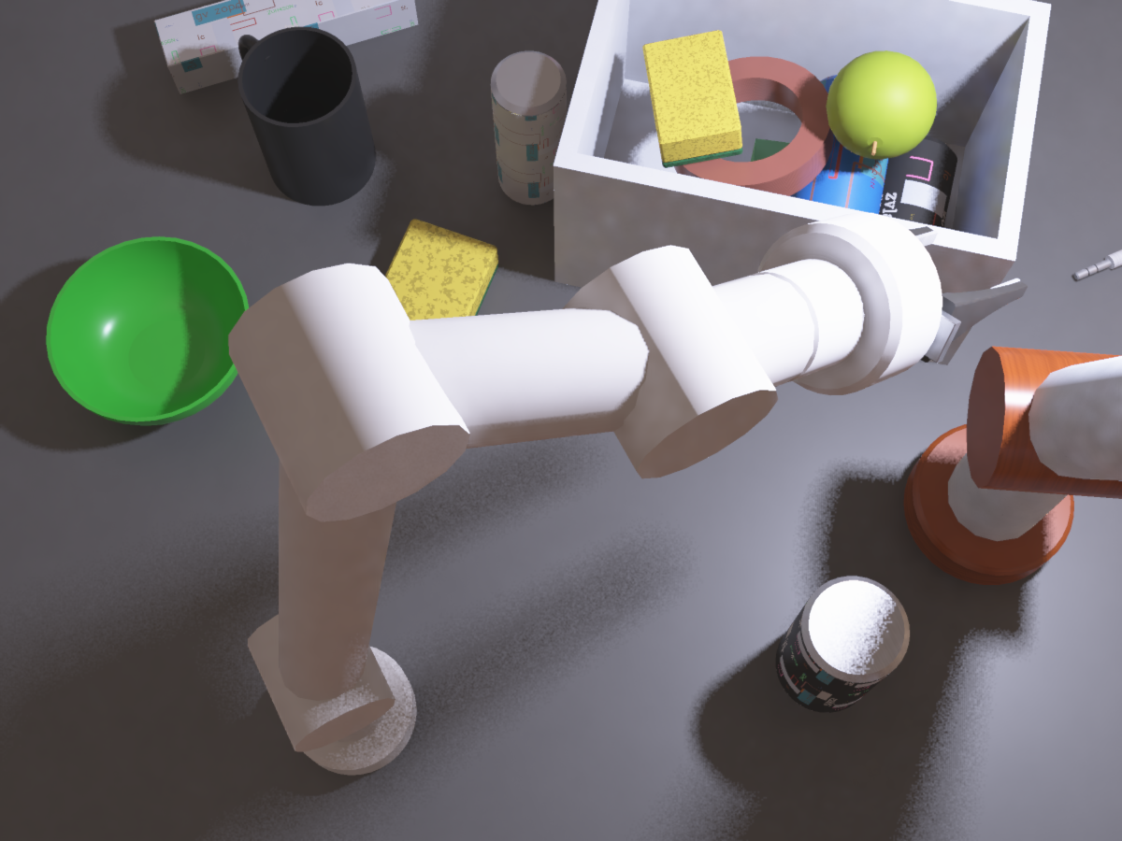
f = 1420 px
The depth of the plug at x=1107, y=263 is 108 cm.
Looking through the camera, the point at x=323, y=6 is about 112 cm away.
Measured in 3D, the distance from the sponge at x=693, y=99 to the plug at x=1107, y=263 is 36 cm.
